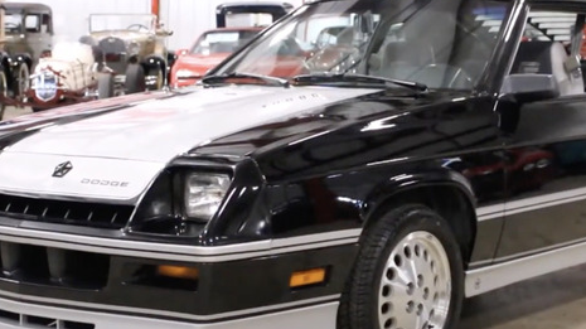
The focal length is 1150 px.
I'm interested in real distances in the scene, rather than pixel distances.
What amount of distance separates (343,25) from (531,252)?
1.19 m

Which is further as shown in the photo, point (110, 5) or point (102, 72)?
point (110, 5)

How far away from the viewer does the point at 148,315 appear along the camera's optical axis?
3266 mm

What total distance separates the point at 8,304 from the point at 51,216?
31cm

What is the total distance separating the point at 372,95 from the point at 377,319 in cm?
85

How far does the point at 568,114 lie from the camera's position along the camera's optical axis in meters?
4.36

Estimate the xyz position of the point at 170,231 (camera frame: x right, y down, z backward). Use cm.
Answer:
(-34, 19, -324)

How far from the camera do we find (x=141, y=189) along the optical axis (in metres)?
3.31

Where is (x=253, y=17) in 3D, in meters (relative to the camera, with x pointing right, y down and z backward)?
(-0.65, -2.45, -19.06)

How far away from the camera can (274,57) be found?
481 cm

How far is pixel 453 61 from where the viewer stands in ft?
13.9

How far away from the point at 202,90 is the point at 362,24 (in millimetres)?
683

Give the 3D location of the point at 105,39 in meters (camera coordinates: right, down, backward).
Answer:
(-2.83, -1.88, -17.38)

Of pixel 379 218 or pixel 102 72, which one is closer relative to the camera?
pixel 379 218

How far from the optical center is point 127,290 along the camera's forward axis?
3.26 metres

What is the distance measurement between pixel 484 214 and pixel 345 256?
0.71 metres

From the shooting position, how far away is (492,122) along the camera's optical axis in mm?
4003

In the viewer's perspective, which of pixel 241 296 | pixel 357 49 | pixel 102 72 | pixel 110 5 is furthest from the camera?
pixel 110 5

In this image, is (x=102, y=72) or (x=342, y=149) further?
(x=102, y=72)

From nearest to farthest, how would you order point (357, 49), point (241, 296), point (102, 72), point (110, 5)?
1. point (241, 296)
2. point (357, 49)
3. point (102, 72)
4. point (110, 5)

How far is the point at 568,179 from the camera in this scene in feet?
14.1

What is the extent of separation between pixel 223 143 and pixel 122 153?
314 mm

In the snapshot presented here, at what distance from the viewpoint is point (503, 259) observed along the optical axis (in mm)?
4137
